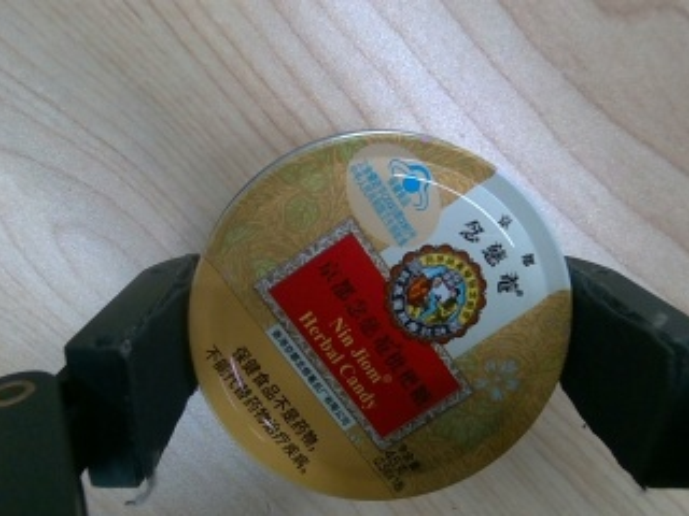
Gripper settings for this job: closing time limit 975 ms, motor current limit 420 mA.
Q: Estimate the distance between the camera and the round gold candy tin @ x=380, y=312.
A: 7.9 centimeters
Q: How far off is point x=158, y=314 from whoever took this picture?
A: 7.1 centimeters
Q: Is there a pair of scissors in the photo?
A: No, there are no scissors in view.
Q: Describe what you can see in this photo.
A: A round, mostly gold item with a red label reading "Nin Jiom Herbal Candy" sits between two dark gripper fingers. It also has Chinese text, a round emblem and a pale blue-grey section. Behind it is a light surface with a wood grain.
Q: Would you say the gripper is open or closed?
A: The gripper is open, with its fingers spread apart on either side of a round object.
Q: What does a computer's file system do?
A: A file system organizes how data is stored, named and found on a storage device.
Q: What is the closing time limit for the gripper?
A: The closing time limit is 975 ms.
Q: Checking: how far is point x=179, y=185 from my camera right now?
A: 9.9 centimeters
